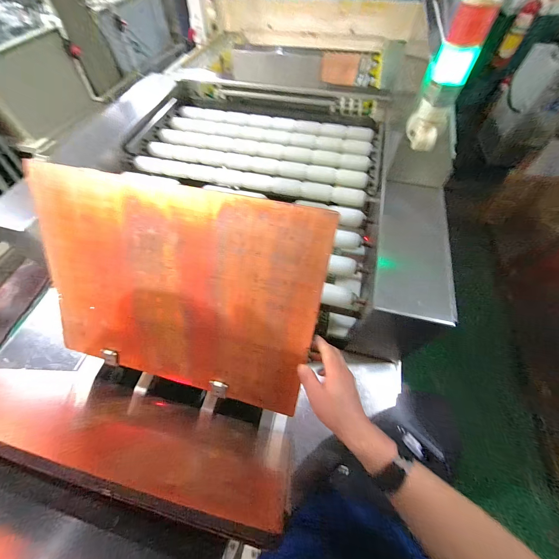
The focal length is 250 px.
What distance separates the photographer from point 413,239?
559 millimetres

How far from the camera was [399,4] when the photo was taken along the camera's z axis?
1074 millimetres

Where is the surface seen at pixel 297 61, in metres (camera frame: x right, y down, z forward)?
(0.062, -0.725, 0.845)

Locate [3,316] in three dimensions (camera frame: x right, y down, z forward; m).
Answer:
(-1.785, 0.240, 1.640)

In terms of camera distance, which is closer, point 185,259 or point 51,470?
point 51,470

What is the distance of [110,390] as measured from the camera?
67.7 cm

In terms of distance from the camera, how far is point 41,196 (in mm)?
464

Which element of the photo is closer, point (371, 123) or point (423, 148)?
point (423, 148)

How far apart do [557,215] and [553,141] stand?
48.8 cm

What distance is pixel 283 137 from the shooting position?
0.878m

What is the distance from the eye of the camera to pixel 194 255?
0.428 m

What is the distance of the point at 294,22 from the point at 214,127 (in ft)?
2.616

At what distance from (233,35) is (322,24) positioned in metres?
0.463

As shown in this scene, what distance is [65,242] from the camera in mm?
483

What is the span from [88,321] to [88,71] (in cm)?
242.3

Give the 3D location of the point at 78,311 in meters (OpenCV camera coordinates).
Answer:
(-0.426, 0.067, 0.538)

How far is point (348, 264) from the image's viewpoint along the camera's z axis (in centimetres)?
58.2

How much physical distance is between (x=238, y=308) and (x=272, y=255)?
4.69 inches

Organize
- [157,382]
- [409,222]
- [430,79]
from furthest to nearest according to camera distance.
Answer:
[157,382] → [409,222] → [430,79]

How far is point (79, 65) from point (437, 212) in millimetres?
2663

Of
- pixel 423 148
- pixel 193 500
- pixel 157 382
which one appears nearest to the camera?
pixel 193 500

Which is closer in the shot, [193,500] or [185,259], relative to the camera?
[193,500]

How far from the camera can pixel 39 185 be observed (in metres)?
0.455
